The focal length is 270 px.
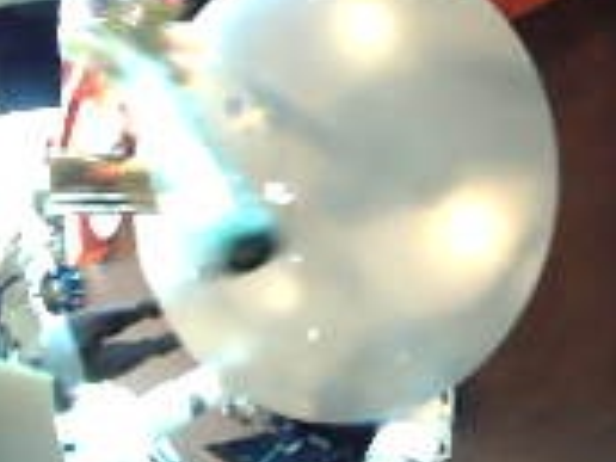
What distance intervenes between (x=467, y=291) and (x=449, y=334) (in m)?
0.061

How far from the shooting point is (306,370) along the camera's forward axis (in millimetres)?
430

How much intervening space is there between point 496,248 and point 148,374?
3.517 metres

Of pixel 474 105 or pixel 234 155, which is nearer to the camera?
pixel 474 105

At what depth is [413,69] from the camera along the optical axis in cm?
28.1

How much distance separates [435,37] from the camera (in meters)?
0.258

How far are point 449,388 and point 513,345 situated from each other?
0.882m

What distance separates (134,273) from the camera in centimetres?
248.0

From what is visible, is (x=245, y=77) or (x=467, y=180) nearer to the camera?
(x=467, y=180)

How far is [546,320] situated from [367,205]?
3.366ft

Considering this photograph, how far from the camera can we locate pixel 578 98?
1.962 ft

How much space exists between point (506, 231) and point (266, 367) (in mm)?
446

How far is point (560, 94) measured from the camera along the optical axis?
63.5cm

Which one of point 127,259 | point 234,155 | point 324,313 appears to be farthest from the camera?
point 127,259

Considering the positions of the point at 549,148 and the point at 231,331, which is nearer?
the point at 549,148

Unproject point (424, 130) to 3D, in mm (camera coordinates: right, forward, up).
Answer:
(140, 288, 118)

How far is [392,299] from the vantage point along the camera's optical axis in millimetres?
339

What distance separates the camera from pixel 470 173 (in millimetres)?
268

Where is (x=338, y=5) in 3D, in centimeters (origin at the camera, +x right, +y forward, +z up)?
(3.9, 31.8, 34.2)

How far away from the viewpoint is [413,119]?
0.960 ft

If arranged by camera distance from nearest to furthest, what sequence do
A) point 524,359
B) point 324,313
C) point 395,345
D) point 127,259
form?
1. point 395,345
2. point 324,313
3. point 524,359
4. point 127,259

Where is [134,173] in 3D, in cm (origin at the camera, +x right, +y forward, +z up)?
(-29.0, 40.0, 8.4)

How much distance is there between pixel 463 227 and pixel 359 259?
0.139m
